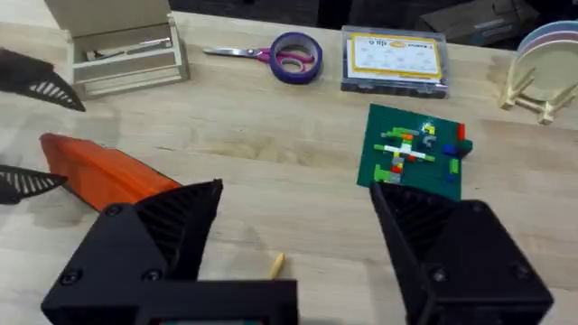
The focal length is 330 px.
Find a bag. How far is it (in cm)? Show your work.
Position in the image: (107, 171)
Edge pixels: (88, 205), (116, 150)
Size in pixels = sqrt((116 - 88)**2 + (205 - 150)**2) = 62 px
Real size ~ 8.5 cm
Distance from the camera = focal length * real size / size in pixels = 330 * 8.5 / 62 = 45.2 cm
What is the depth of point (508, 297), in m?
0.099
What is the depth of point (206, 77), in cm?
60.4
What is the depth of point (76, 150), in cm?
43.9
